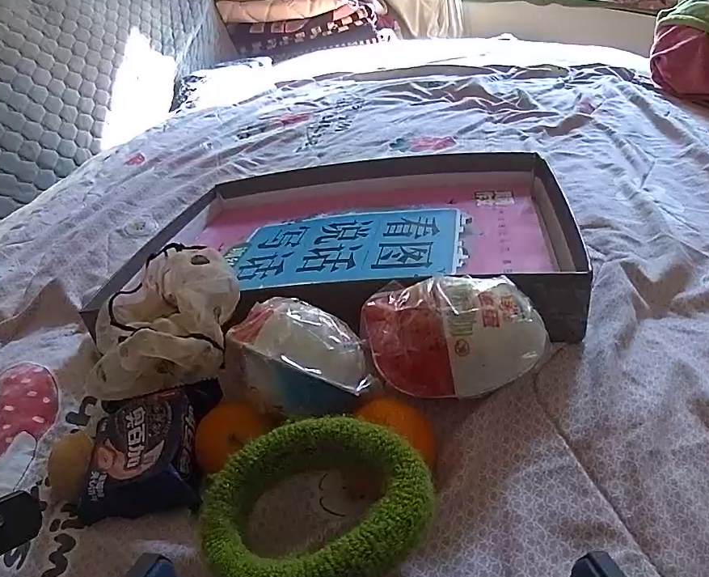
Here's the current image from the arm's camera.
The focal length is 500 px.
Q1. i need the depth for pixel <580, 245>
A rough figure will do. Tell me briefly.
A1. Pixel <580, 245> sits about 248 millimeters away.

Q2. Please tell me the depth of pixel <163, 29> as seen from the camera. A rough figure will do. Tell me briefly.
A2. Close to 1350 millimeters.

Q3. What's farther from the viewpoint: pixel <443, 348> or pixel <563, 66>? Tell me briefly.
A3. That would be pixel <563, 66>.

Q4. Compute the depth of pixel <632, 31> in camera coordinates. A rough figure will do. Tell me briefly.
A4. It's roughly 2333 millimeters from the lens.

